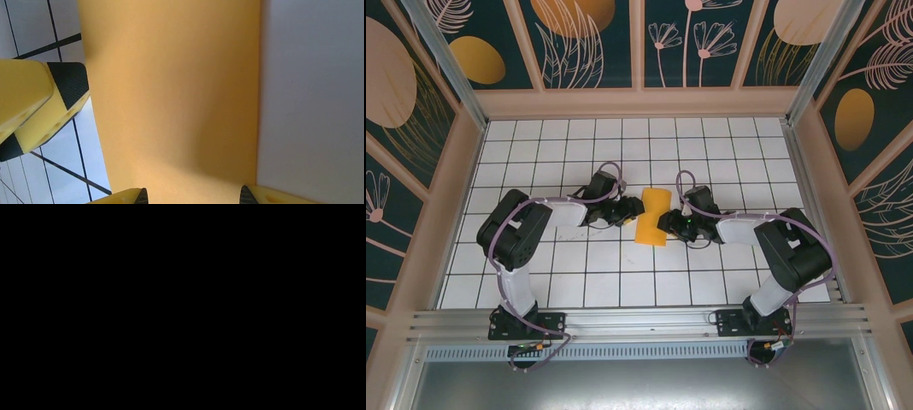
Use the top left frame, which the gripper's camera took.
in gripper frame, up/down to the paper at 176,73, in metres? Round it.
Just 0.04 m up.
